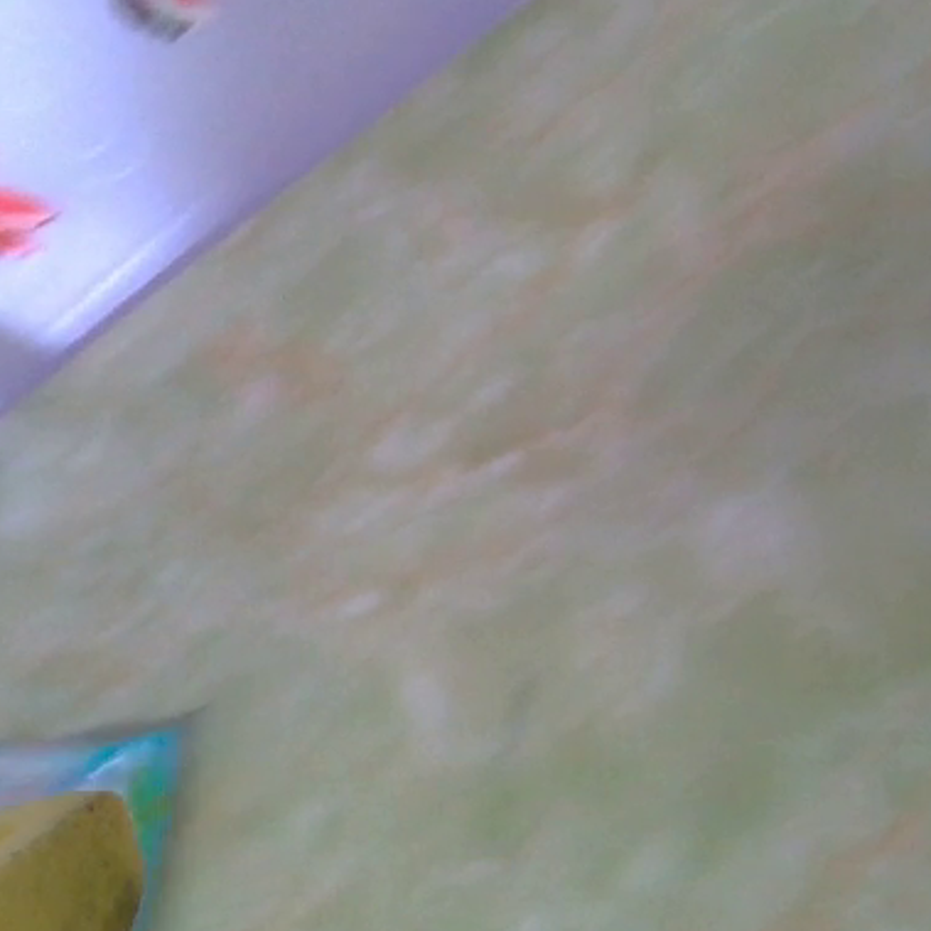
how far is the hand from the blue-and-white packet at x=57, y=772 at the finger tips
Round it. Reply in plain English. The blue-and-white packet at x=57, y=772 lies roughly 14 inches from the fingertips.
